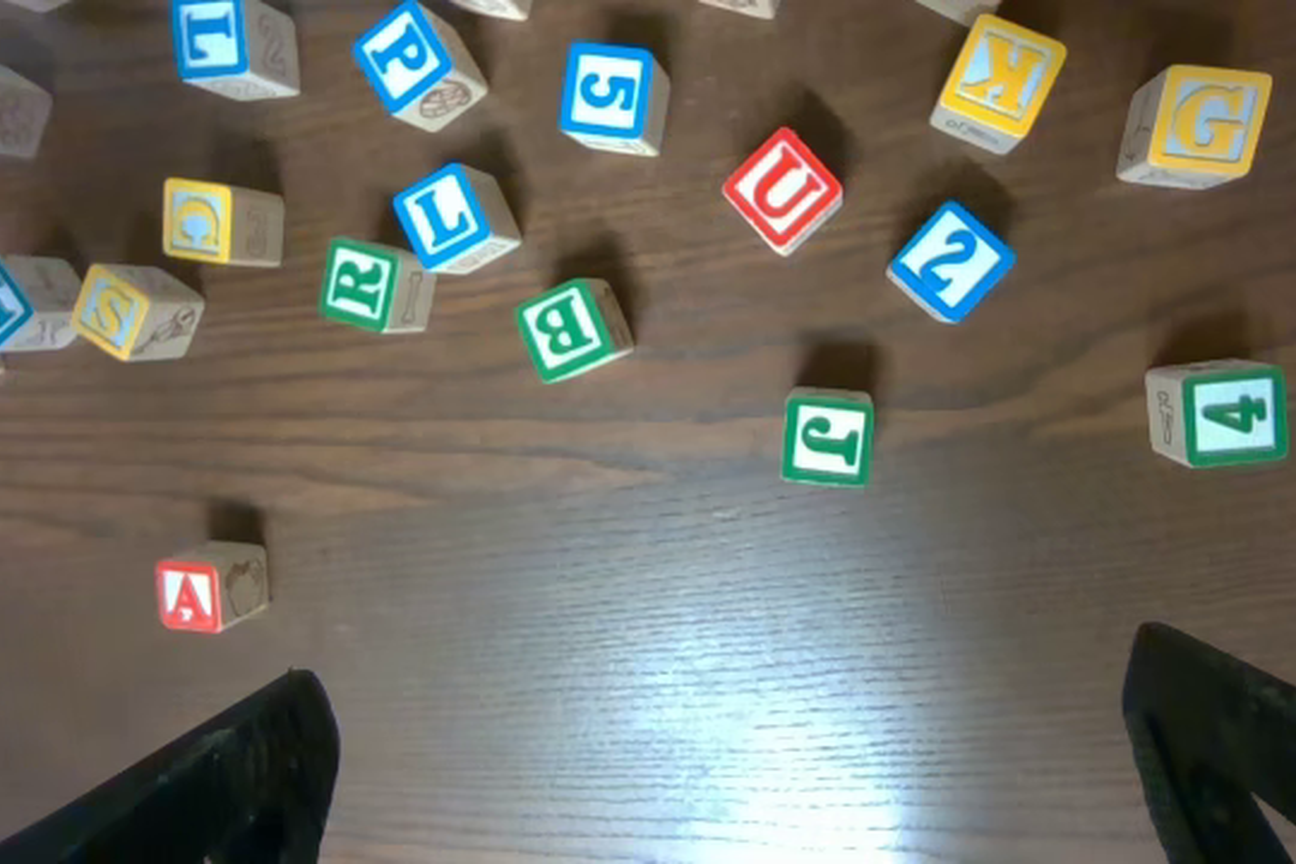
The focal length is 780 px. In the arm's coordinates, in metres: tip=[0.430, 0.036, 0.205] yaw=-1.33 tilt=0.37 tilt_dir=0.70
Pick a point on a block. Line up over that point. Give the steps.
Block: at (1198, 109)
Spot straight below the gripper: (793, 477)
Error right in the picture ~ 0.122 m
Error up in the picture ~ 0.119 m
Picture right, in the arm's axes = (cos(yaw), sin(yaw)) = (cos(-1.33), sin(-1.33)) = (0.238, -0.971)
Picture up, in the arm's axes = (-sin(yaw), cos(yaw)) = (0.971, 0.238)
Move = error right * picture right + error up * picture up = 0.122 * (0.238, -0.971) + 0.119 * (0.971, 0.238) = (0.145, -0.090) m
New position = tip + move = (0.430, 0.036) + (0.145, -0.090) = (0.575, -0.054) m
Distance to move = sqrt(0.145**2 + (-0.090)**2) = 0.171 m
Lined up before moving (within 0.02 m)? 0.171 >= 0.02, so no
